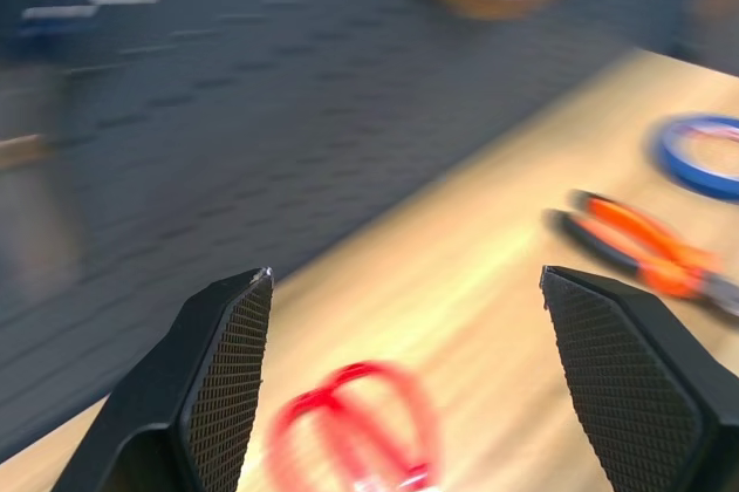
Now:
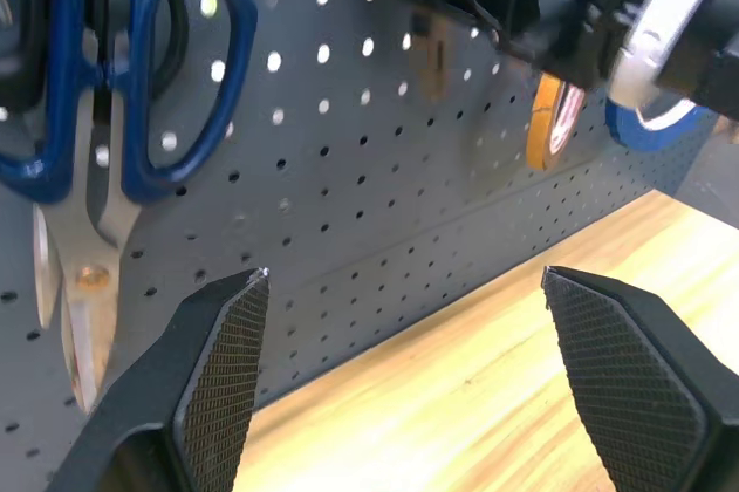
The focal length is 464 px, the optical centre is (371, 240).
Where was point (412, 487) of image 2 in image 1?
[408, 355]
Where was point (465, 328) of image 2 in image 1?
[454, 205]
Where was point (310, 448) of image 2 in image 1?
[306, 331]
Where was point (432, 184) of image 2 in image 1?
[391, 44]
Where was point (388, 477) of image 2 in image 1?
[383, 348]
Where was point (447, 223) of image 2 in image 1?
[418, 91]
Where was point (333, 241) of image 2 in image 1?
[291, 115]
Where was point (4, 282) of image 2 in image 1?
out of view
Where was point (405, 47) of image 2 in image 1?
out of view
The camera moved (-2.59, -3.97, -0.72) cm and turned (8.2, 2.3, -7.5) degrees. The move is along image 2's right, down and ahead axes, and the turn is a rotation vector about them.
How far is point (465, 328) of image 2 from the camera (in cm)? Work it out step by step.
In image 1: (454, 205)
Lens distortion: small
With the camera's turn undone = (454, 205) rotated by (-8.2, -2.3, 7.5) degrees = (434, 281)
Parallax in y = 281 - 328 = -47 px
Pixels from centre = 281 - 240 = 41 px
Depth = (focal length × move down - pixels from centre × move ahead) / parallax = (464 × (-3.97) - 41 × (-0.72)) / (-47) = (-1842.08 - (-29.52)) / (-47) = -1812.56 / (-47) = 38.6 cm
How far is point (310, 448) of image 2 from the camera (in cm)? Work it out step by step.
In image 1: (306, 331)
Lens distortion: small
With the camera's turn undone = (306, 331) rotated by (-8.2, -2.3, 7.5) degrees = (268, 392)
Parallax in y = 392 - 448 = -56 px
Pixels from centre = 392 - 240 = 152 px
Depth = (focal length × move down - pixels from centre × move ahead) / parallax = (464 × (-3.97) - 152 × (-0.72)) / (-56) = (-1842.08 - (-109.44)) / (-56) = -1732.64 / (-56) = 30.9 cm
